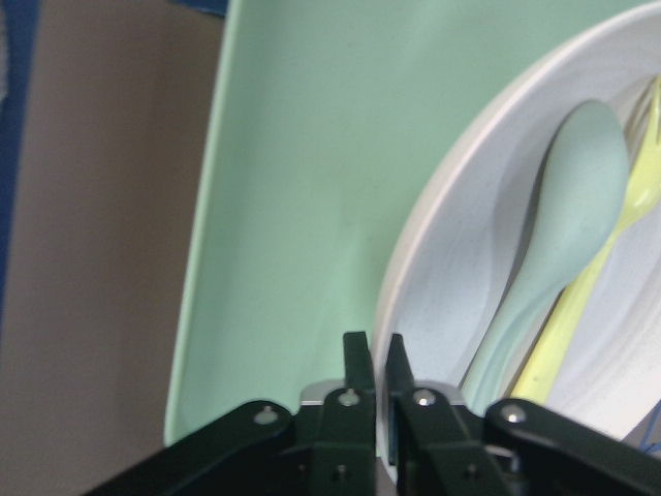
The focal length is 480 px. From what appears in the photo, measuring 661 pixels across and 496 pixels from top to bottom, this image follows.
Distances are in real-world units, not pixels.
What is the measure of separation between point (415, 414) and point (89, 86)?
0.459ft

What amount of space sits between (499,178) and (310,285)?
0.10 metres

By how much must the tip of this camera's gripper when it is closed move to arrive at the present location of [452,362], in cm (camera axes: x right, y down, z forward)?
(3.1, 0.5, 2.3)

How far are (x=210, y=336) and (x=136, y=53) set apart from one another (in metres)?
0.11

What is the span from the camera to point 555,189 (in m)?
0.16

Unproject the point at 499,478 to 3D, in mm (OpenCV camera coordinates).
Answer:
(26, 38, 79)

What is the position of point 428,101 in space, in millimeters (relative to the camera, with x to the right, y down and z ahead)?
(40, -64, 214)

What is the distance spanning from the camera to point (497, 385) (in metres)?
0.20

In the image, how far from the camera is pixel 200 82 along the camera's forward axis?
170 mm

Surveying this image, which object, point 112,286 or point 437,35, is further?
point 437,35

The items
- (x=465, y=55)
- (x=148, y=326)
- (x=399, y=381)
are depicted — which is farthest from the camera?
(x=465, y=55)

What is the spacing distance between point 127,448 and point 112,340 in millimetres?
52

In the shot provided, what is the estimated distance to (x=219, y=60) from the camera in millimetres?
170

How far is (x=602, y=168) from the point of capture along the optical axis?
163 millimetres

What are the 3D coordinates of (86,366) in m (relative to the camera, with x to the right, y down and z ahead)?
(-0.096, 0.045, 0.182)

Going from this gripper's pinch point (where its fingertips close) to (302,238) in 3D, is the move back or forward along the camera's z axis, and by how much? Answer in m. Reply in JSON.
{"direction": "forward", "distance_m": 0.047}

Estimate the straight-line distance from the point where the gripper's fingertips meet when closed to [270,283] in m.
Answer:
0.07

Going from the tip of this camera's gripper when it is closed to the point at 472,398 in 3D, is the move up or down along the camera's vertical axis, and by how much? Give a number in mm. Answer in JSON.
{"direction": "down", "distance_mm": 21}

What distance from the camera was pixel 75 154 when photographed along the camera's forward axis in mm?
159

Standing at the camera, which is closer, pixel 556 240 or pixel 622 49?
pixel 622 49

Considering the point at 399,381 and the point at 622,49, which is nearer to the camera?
the point at 399,381

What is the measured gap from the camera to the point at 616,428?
9.04 inches

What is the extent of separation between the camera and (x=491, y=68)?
22.4 centimetres

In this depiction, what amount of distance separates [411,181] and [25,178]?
0.495ft

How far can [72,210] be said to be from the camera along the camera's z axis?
0.16 metres

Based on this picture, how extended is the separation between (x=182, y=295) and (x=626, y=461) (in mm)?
155

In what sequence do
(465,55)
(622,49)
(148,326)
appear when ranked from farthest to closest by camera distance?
(465,55) > (148,326) > (622,49)
